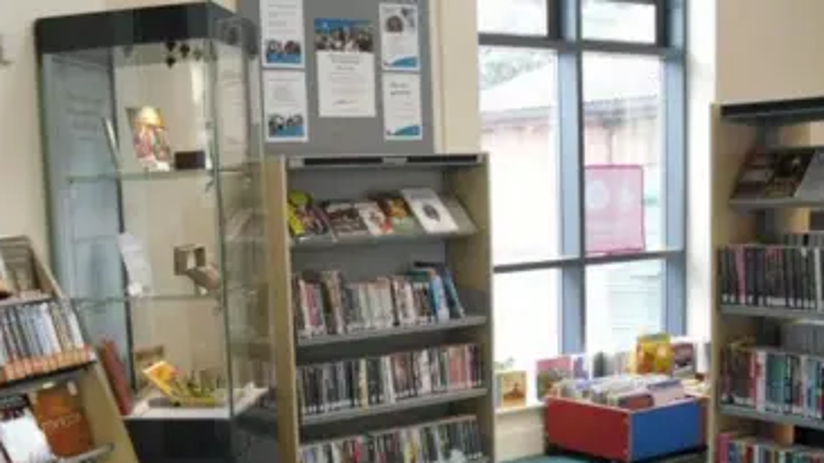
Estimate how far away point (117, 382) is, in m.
3.752
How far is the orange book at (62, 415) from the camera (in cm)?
329.9
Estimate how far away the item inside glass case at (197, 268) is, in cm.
386.3
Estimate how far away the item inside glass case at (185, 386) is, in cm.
388.7
